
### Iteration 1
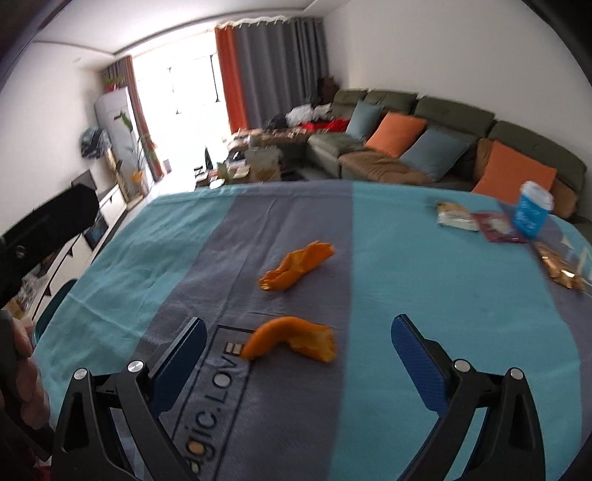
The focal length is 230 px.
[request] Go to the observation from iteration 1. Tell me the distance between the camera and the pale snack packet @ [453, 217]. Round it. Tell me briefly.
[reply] 9 inches, roughly.

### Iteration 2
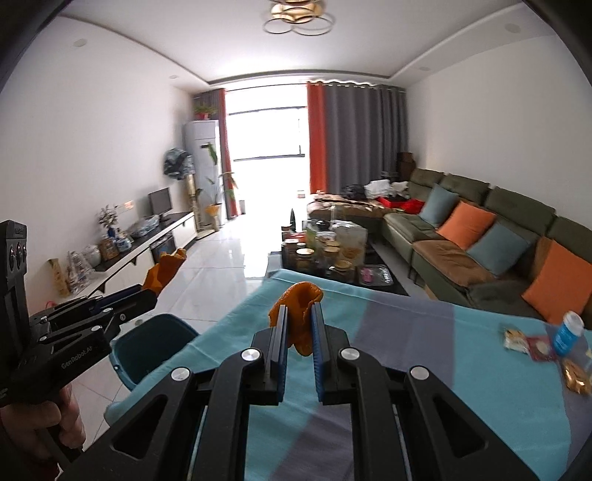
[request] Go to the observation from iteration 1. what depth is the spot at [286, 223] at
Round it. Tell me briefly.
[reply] 11 inches, roughly.
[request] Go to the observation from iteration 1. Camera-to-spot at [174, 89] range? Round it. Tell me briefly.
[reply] I'd say 107 inches.

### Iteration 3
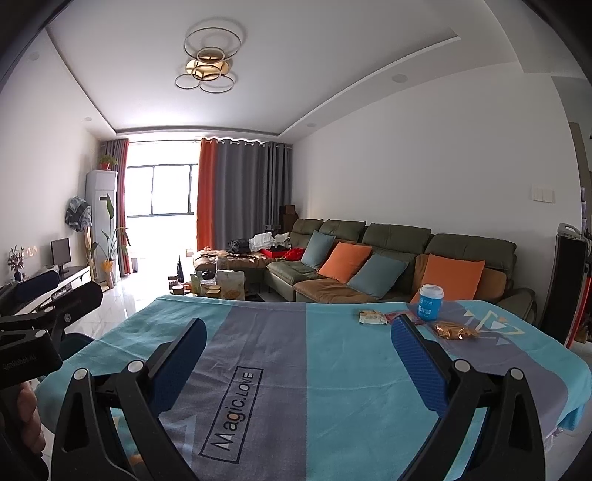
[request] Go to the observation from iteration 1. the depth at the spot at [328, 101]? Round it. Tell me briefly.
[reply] 110 inches.
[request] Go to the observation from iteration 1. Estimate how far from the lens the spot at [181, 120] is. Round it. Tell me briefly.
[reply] Roughly 124 inches from the viewpoint.
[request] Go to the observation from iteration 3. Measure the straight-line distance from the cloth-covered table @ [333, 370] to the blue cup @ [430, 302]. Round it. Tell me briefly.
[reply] Best guess: 11 inches.
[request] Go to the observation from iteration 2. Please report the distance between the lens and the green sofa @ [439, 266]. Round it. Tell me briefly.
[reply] Depth: 49 inches.
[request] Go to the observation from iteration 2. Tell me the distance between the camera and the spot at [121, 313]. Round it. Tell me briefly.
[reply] Roughly 5 inches from the viewpoint.
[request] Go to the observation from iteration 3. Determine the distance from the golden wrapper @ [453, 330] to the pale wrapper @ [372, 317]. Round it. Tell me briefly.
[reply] Best guess: 7 inches.
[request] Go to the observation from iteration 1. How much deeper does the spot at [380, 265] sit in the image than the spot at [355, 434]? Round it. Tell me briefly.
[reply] The gap is 4 inches.
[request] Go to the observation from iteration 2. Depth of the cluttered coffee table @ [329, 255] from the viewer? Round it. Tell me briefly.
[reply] Approximately 43 inches.
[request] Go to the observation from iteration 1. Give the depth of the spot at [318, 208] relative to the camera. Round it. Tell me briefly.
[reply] It's roughly 11 inches from the lens.
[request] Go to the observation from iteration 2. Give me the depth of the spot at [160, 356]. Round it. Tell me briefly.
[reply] 18 inches.
